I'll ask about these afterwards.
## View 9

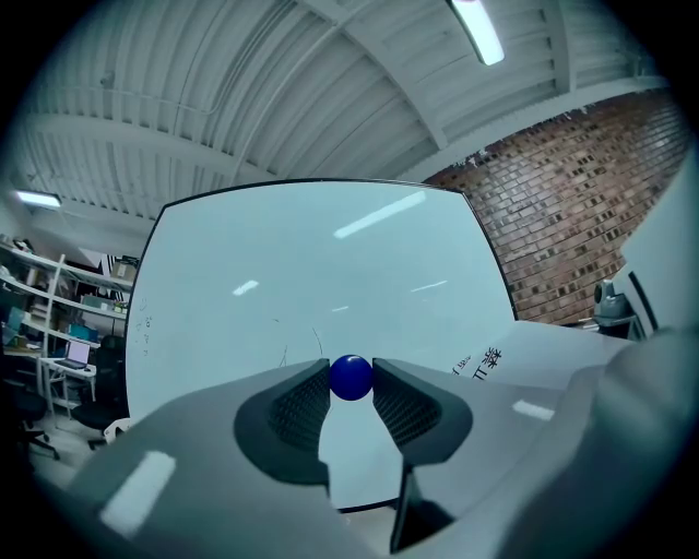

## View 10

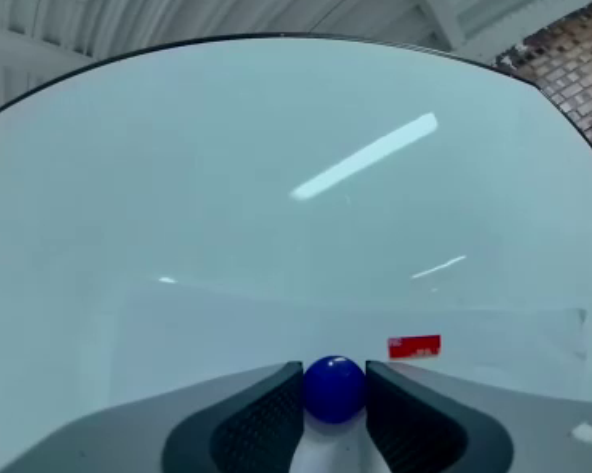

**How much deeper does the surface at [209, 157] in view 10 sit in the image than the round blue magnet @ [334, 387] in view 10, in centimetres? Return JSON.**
{"answer_cm": 8.5}

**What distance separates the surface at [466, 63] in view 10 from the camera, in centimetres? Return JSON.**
{"answer_cm": 30.6}

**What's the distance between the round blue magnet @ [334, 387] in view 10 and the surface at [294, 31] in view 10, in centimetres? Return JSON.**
{"answer_cm": 167.0}

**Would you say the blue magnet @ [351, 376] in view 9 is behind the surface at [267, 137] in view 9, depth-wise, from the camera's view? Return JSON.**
{"answer": false}

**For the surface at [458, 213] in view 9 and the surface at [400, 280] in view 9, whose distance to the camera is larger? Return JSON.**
{"answer": "surface at [458, 213] in view 9"}

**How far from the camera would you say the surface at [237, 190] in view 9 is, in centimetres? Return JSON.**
{"answer_cm": 42.3}

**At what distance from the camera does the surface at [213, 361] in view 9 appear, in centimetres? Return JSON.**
{"answer_cm": 25.9}

